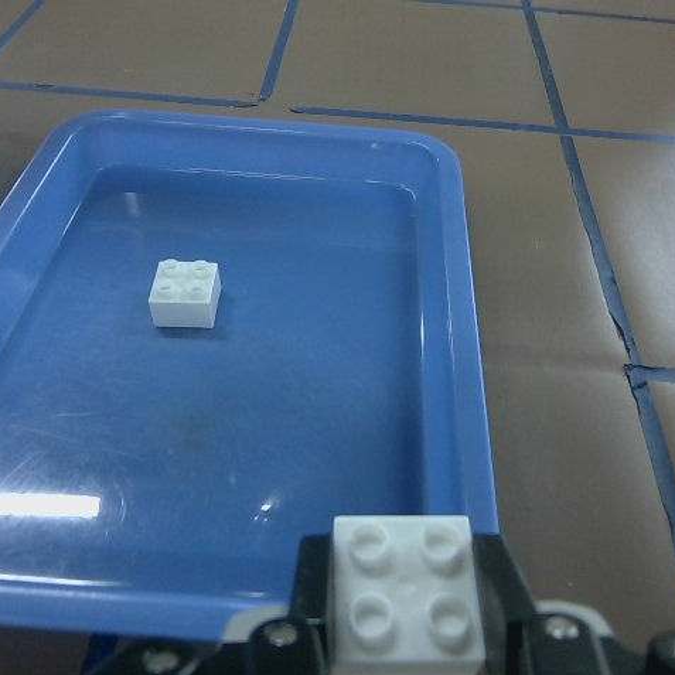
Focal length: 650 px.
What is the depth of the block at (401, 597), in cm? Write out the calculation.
True size ≈ 3.1 cm
Edge pixels: (330, 597), (477, 597)
Size in pixels = 477 − 330 = 147 px
Depth = focal length × true size ÷ size in pixels = 650 × 3.1 ÷ 147 = 13.7 cm
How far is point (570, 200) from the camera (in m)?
0.456
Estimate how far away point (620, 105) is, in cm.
55.5
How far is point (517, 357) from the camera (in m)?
0.355
